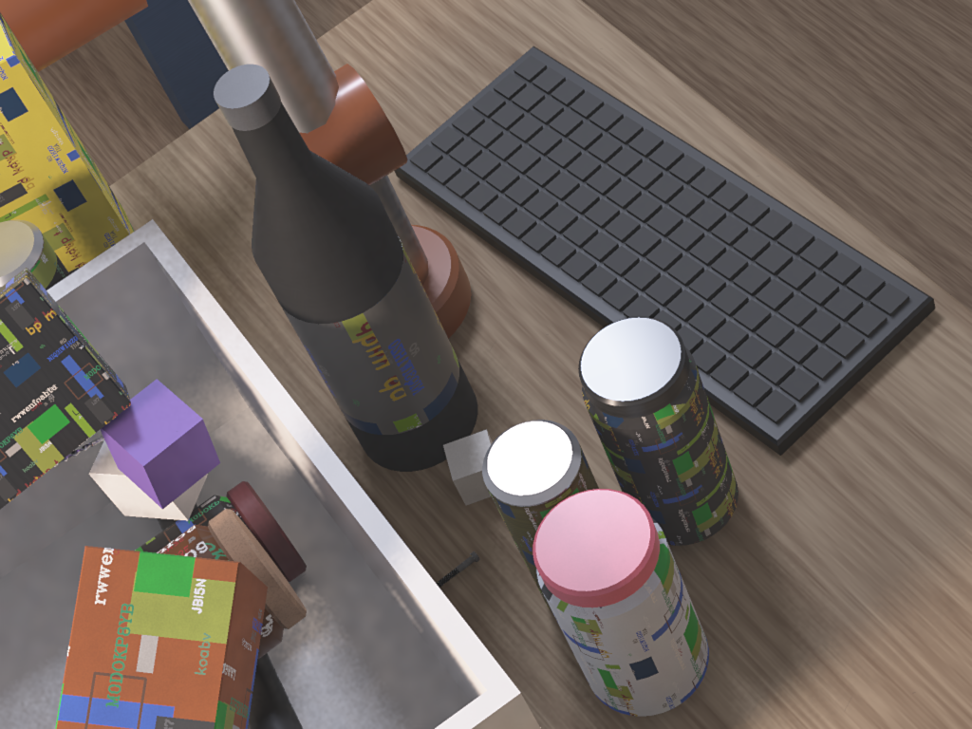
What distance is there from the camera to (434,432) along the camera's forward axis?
1305 millimetres

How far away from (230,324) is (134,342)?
0.120 meters

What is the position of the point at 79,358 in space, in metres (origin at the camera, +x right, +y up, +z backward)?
(-0.217, 0.003, -1.180)

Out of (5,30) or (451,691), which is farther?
(5,30)

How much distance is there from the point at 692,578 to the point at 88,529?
0.385 m

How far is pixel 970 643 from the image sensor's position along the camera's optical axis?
1.161 meters

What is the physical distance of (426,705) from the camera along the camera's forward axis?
48.30 inches

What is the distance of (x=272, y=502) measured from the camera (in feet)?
4.396

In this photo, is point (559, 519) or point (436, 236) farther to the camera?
point (436, 236)

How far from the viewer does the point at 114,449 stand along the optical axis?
1.213 meters

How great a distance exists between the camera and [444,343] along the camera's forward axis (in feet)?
4.224

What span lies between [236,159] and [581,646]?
533 millimetres

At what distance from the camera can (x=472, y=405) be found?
1331 millimetres

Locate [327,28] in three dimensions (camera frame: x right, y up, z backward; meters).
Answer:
(-0.206, 0.438, -2.883)

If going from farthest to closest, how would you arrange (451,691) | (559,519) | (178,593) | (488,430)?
(488,430) → (451,691) → (559,519) → (178,593)

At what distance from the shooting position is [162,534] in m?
1.266

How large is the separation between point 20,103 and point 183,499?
278mm
